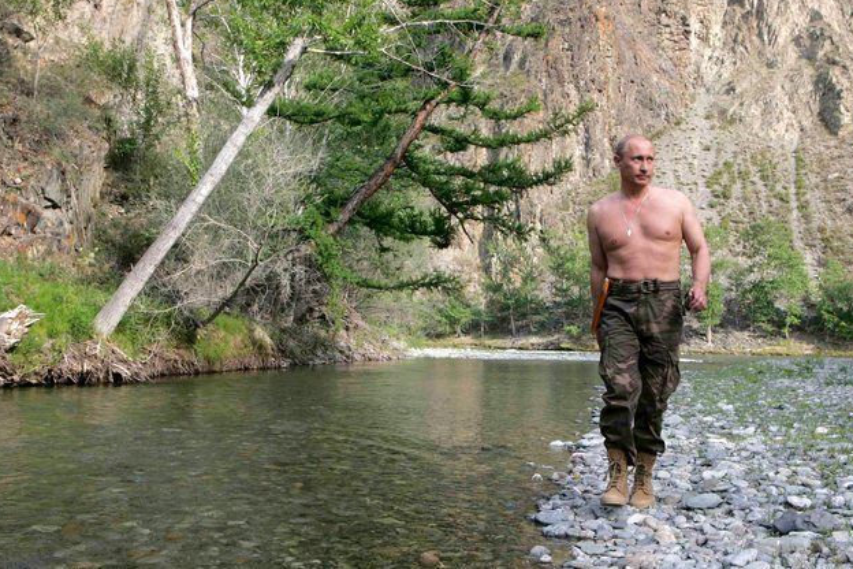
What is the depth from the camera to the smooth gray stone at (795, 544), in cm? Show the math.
Edge pixels: (779, 543), (812, 542)
Physical size across the view ~ 18.2 cm
Size in pixels = sqrt((812 - 779)**2 + (543 - 542)**2) = 33 px
Focal length ~ 720 px
Depth = focal length * physical size / size in pixels = 720 * 18.2 / 33 = 397.1 cm
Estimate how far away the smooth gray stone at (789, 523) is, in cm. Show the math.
Edge pixels: (772, 523), (802, 522)
Physical size across the view ~ 18.6 cm
Size in pixels = sqrt((802 - 772)**2 + (523 - 522)**2) = 30 px
Depth = focal length * physical size / size in pixels = 720 * 18.6 / 30 = 446.4 cm
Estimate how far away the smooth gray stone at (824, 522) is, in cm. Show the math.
Edge pixels: (808, 521), (841, 521)
Physical size across the view ~ 19.7 cm
Size in pixels = 841 - 808 = 33 px
Depth = focal length * physical size / size in pixels = 720 * 19.7 / 33 = 429.8 cm
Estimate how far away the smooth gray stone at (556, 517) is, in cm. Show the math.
Edge pixels: (534, 519), (573, 514)
Physical size across the view ~ 26.7 cm
Size in pixels = sqrt((573 - 534)**2 + (519 - 514)**2) = 39 px
Depth = focal length * physical size / size in pixels = 720 * 26.7 / 39 = 492.9 cm
